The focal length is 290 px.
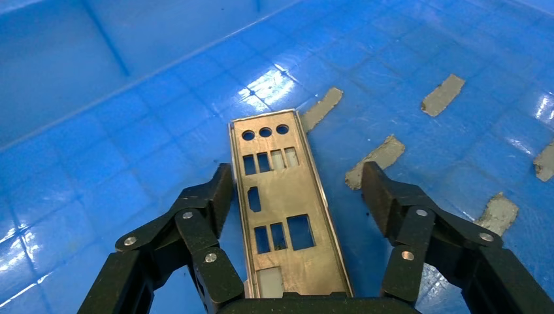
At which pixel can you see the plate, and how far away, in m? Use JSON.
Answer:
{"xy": [288, 195], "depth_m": 0.158}

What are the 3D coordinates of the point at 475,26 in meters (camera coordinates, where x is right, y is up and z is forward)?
(0.156, 0.106, 0.222)

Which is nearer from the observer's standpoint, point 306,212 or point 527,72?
point 306,212

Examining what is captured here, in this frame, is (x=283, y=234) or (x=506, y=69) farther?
(x=506, y=69)

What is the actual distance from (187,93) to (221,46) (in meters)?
0.052

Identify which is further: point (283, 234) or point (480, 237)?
point (283, 234)

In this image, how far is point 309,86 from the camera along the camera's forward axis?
0.655ft

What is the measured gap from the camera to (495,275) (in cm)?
8.2

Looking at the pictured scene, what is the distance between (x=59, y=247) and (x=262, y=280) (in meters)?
0.114

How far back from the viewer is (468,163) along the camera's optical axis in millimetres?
161

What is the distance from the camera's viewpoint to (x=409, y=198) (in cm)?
11.7

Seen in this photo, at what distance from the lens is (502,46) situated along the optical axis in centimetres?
21.0

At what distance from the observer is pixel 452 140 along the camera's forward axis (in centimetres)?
17.0

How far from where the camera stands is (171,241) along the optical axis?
103 millimetres

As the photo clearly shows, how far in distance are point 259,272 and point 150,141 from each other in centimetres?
11.1

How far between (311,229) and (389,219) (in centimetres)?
4.2

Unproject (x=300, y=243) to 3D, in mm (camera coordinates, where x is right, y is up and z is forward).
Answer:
(12, -43, 147)

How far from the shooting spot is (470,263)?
0.313 feet
